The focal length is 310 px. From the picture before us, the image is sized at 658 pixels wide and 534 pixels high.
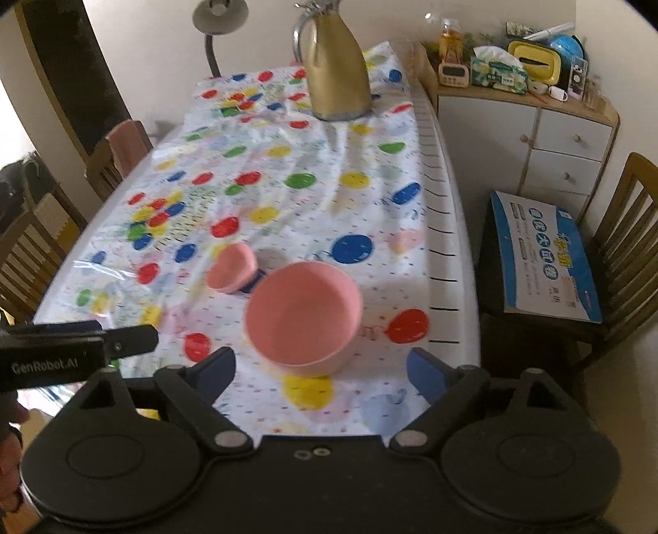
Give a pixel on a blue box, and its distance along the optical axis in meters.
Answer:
(547, 263), 0.632 meters

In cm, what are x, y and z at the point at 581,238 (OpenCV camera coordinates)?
(77.5, -12.3, 67.0)

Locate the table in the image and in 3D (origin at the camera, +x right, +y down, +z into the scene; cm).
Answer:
(448, 230), at (16.3, -6.4, 37.2)

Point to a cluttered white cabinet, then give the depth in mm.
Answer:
(531, 136), 631 mm

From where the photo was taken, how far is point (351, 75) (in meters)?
0.537

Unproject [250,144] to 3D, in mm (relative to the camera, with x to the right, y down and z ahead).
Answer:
(-158, -293, 609)

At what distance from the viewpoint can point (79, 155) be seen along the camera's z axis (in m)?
1.617

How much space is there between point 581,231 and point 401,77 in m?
0.784

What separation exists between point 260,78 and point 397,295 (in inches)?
32.72

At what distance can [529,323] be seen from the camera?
0.574m

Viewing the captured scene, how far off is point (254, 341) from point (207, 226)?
26.4 centimetres

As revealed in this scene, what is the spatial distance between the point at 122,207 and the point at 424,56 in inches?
34.55

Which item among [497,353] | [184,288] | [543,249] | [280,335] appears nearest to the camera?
[280,335]

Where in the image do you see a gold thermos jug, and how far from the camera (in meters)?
[335, 74], 0.532 meters

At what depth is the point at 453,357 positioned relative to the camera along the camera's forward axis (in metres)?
0.275

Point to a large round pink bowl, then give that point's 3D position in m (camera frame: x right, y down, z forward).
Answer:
(302,314), at (-0.022, 0.038, 0.324)

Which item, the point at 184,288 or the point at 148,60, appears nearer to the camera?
the point at 184,288

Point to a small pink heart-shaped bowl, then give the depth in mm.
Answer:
(231,268), 393 mm

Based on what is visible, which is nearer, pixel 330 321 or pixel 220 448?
pixel 220 448

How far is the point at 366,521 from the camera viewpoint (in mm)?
36

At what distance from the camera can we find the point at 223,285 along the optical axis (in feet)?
1.233

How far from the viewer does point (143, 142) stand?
1101 millimetres

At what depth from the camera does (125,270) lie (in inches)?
17.51
